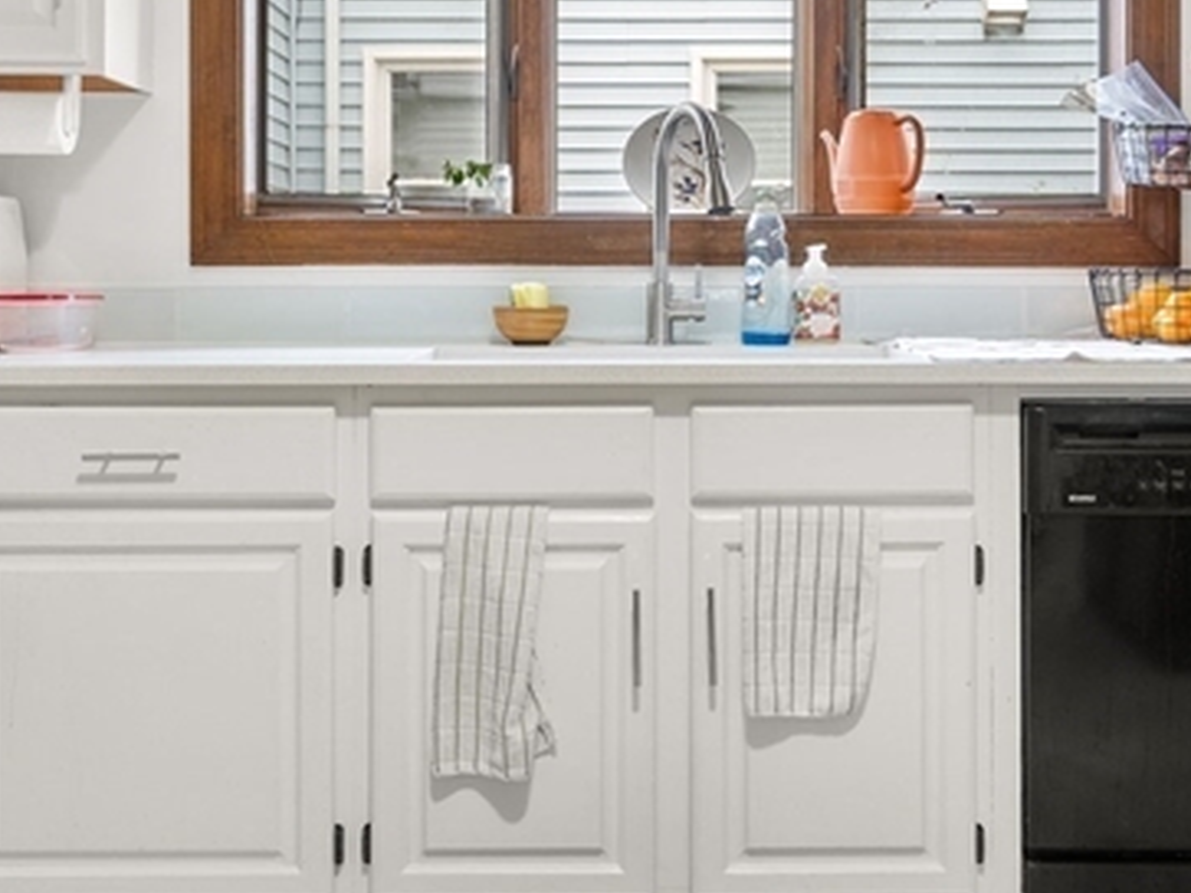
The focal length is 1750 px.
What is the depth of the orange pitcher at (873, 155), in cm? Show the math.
Opposite edges: (874, 107), (874, 214)
Actual size ~ 19.0 cm
Size in pixels = 214 - 107 = 107 px
Distance = focal length * actual size / size in pixels = 1750 * 19.0 / 107 = 310.7 cm
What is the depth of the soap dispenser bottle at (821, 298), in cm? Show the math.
Opposite edges: (818, 242), (818, 342)
Actual size ~ 17.1 cm
Size in pixels = 342 - 242 = 100 px
Distance = focal length * actual size / size in pixels = 1750 * 17.1 / 100 = 299.3 cm
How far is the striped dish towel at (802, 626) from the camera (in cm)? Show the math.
Opposite edges: (815, 506), (808, 720)
Actual size ~ 30.0 cm
Size in pixels = sqrt((815 - 808)**2 + (720 - 506)**2) = 214 px
Distance = focal length * actual size / size in pixels = 1750 * 30.0 / 214 = 245.3 cm
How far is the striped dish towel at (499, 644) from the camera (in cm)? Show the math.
Opposite edges: (492, 505), (492, 781)
Actual size ~ 38.5 cm
Size in pixels = 781 - 505 = 276 px
Distance = focal length * actual size / size in pixels = 1750 * 38.5 / 276 = 244.1 cm
